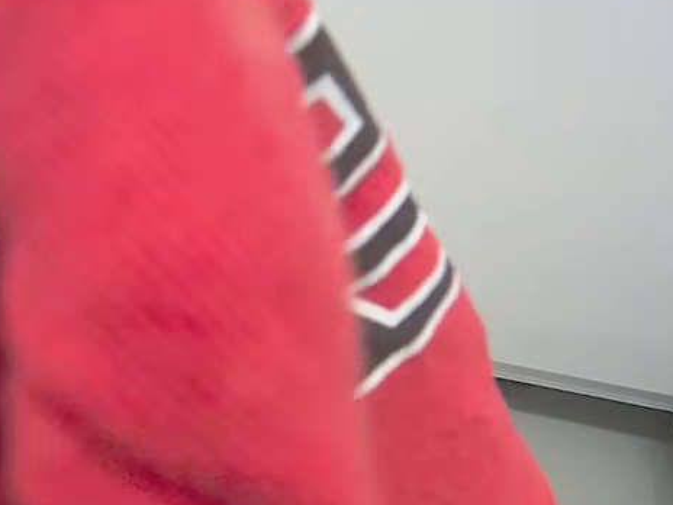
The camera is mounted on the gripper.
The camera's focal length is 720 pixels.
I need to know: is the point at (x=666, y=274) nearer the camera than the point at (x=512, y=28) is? no
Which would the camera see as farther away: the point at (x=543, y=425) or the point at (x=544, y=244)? point at (x=543, y=425)
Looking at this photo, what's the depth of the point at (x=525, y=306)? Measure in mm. 729
